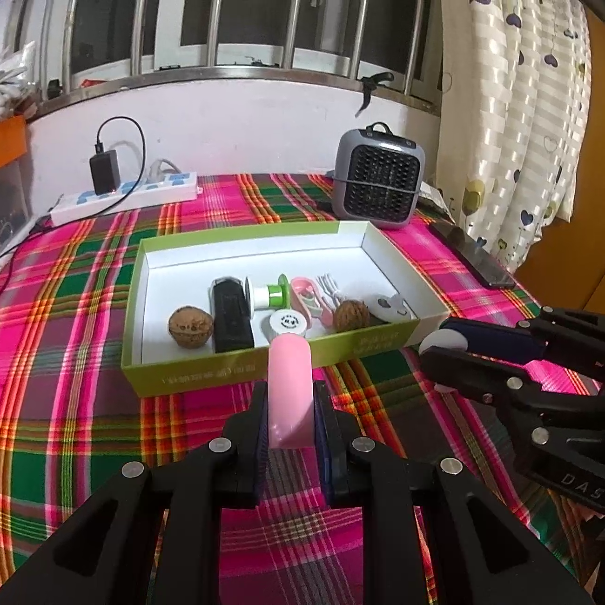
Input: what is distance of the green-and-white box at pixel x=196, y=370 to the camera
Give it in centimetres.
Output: roughly 16.1 centimetres
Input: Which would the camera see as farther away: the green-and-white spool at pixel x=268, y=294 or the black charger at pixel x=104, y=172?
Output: the black charger
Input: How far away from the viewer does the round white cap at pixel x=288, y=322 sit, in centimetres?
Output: roughly 20.2 centimetres
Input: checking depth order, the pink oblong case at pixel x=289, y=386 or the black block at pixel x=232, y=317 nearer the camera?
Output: the pink oblong case
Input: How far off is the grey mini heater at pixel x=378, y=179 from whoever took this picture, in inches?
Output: roughly 12.8 inches
